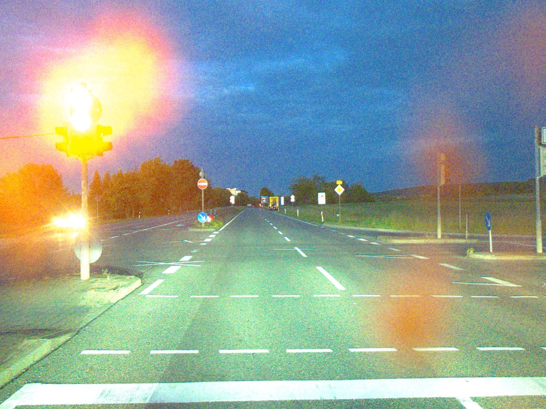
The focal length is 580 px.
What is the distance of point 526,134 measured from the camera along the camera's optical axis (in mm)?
18182

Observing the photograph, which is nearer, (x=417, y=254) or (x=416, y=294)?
(x=416, y=294)

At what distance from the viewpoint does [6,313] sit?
26.4 ft

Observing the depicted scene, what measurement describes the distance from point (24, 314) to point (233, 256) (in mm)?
9953

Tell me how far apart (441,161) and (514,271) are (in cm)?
1250

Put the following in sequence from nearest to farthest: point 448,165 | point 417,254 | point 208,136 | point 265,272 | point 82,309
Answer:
point 82,309 → point 265,272 → point 417,254 → point 448,165 → point 208,136

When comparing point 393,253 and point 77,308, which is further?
point 393,253

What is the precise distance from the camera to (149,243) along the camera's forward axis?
2402 cm

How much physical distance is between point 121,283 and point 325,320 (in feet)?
13.9

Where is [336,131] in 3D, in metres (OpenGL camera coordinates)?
(5.03, 5.53, -45.80)

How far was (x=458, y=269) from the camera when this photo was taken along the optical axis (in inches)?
570

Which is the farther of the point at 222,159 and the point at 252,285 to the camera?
the point at 222,159

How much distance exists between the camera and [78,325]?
7215 mm

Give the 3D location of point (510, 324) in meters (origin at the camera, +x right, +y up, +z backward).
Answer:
(3.09, -1.49, -7.59)

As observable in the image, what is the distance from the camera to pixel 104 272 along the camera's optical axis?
13167 millimetres

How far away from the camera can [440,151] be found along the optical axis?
1035 inches

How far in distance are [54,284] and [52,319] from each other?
269 cm

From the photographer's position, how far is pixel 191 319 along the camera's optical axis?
25.4 ft

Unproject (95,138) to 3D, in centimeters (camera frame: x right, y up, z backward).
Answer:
(-327, 116, -1054)

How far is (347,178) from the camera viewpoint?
4604cm

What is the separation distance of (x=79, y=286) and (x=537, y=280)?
9409 mm

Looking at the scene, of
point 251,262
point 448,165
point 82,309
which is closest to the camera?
point 82,309

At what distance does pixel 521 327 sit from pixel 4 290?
794 centimetres
